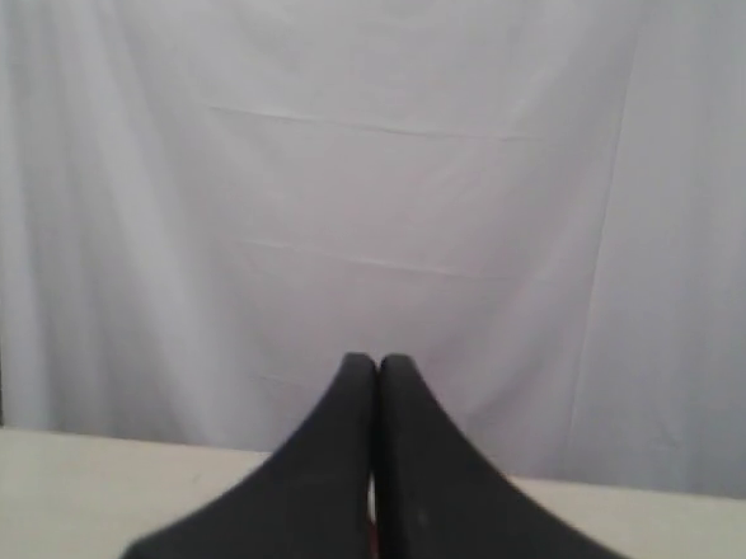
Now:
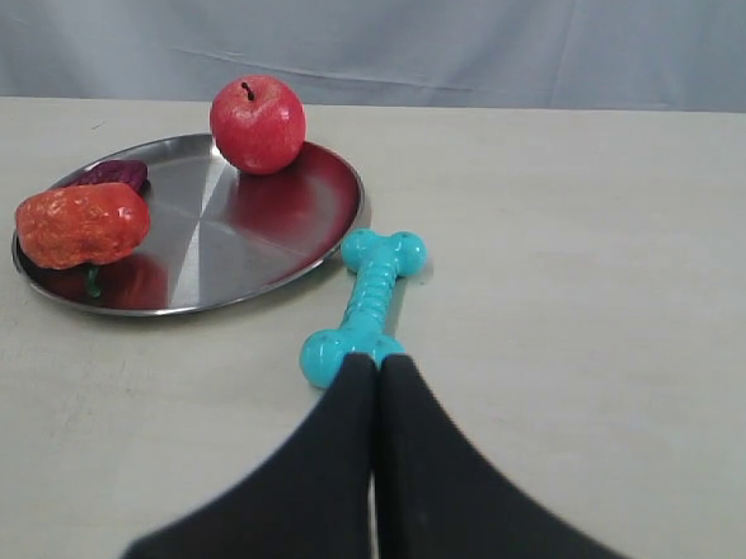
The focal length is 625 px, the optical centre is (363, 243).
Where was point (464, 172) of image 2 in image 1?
hidden
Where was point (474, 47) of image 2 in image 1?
[500, 382]
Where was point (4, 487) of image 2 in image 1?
out of view
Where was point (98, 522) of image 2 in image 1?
out of view
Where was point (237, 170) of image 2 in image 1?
hidden
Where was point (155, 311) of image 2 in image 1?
out of view
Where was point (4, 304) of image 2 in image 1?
out of view
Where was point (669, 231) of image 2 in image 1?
out of view
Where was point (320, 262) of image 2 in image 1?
out of view
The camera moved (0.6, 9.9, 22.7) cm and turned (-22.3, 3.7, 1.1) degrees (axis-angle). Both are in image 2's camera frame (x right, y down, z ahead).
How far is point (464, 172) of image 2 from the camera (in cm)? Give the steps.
In image 1: hidden, so can't triangulate
Depth by eye: about 56.4 cm
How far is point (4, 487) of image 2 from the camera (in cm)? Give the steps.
In image 1: out of view, so can't triangulate
Depth by eye: about 31.6 cm
